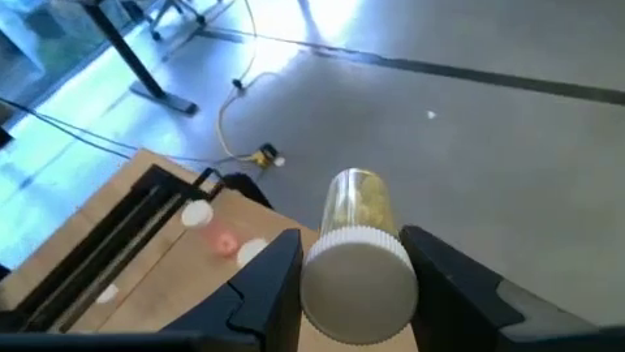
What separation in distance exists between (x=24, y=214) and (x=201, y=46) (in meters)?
1.500

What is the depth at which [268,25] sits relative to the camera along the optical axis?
2764mm

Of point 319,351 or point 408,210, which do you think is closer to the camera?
point 319,351

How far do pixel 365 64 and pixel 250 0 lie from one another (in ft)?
4.553

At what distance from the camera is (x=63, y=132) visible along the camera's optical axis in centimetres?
283.5

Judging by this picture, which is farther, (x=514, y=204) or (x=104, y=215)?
(x=514, y=204)

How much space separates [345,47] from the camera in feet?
7.566

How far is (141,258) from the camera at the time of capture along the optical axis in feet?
2.092

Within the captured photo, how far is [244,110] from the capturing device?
2263 millimetres

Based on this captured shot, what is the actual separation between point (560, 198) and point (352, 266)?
1.489 meters

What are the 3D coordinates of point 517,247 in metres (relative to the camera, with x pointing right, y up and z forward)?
(0.632, -0.219, 1.295)

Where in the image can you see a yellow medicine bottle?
(361, 210)

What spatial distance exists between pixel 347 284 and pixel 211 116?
234.5cm

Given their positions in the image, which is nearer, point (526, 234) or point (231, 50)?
point (526, 234)

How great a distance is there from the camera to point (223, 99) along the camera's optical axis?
239.7 cm

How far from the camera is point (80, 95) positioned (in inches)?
121.42

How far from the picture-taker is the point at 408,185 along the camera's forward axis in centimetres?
158.9

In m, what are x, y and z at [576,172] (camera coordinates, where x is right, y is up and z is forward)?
(0.874, 0.011, 1.385)
